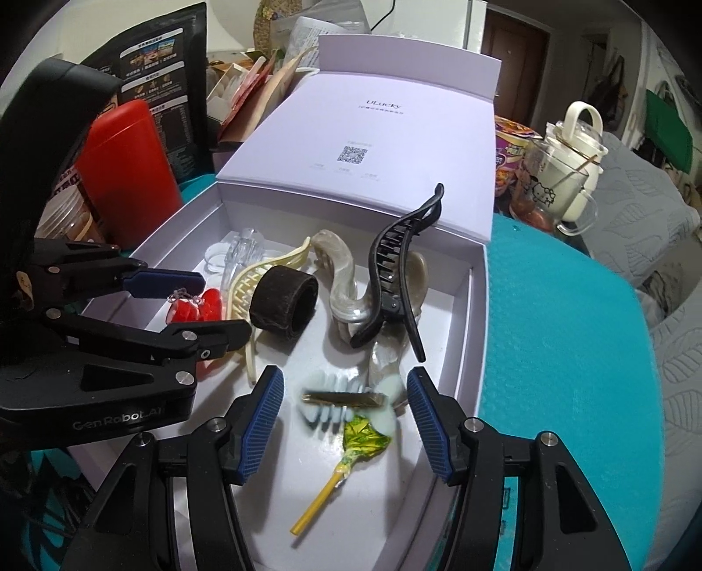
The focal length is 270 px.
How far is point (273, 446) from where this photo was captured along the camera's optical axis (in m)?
0.131

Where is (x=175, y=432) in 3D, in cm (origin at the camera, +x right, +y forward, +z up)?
(-10.5, 12.9, -8.3)

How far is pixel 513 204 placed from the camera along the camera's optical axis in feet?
0.954

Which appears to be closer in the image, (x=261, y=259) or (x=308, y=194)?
(x=308, y=194)

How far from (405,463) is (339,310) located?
0.307ft

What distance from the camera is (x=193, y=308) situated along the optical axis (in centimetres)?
14.6

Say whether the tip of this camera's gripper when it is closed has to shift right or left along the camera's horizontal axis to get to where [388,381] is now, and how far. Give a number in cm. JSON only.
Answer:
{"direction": "right", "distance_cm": 2.0}

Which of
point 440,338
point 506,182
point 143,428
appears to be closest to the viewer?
point 143,428

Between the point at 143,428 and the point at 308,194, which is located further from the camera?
the point at 308,194

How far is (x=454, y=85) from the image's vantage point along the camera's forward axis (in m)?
0.221

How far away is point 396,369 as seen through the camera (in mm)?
132

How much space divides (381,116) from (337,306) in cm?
18.3

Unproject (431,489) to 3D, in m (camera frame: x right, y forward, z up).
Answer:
(0.038, 0.093, -0.083)

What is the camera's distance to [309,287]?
162 mm

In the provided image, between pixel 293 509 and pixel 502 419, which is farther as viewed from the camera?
pixel 502 419

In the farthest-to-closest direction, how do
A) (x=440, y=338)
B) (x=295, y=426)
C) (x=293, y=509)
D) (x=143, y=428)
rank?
(x=440, y=338)
(x=295, y=426)
(x=293, y=509)
(x=143, y=428)

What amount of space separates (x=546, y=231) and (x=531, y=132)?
142 mm

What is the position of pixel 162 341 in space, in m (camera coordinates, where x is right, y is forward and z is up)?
(-0.071, 0.087, -0.016)

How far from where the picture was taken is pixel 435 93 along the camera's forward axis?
8.59 inches

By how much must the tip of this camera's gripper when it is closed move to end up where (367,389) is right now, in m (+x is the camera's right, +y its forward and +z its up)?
(0.010, 0.001, -0.009)

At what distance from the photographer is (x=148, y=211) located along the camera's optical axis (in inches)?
8.41

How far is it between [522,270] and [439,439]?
0.206m

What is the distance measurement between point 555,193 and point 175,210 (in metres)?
0.438

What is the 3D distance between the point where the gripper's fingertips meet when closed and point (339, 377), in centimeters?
2.8

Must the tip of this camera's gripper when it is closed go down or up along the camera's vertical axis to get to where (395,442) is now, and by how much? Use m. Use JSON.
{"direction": "down", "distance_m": 0.043}

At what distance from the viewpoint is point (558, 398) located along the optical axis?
5.63 inches

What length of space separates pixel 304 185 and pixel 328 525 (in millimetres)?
215
